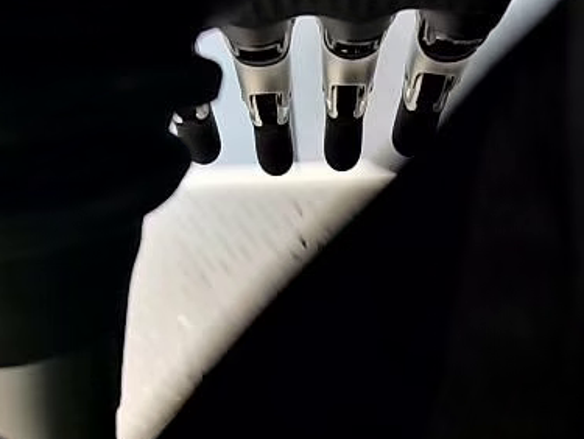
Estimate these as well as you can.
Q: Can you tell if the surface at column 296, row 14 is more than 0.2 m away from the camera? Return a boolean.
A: false
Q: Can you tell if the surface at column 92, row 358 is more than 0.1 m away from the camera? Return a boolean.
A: false
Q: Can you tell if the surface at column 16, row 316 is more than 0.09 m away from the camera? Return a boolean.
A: false
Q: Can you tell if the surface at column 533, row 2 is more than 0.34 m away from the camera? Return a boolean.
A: false
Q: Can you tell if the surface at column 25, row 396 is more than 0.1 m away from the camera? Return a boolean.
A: false
